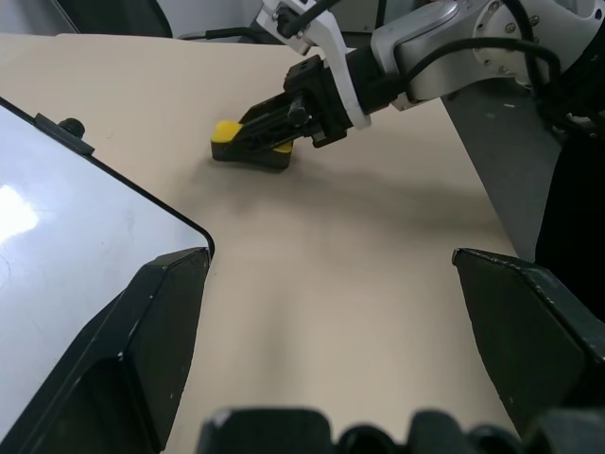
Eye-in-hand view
- depth to the surface at x=288, y=122 (cm): 29
- depth to the surface at x=530, y=270 (cm): 7
- depth to the surface at x=539, y=100 (cm): 26
- depth to the surface at x=587, y=112 (cm): 26
- depth to the surface at x=479, y=204 (cm): 35
- depth to the surface at x=584, y=359 (cm): 6
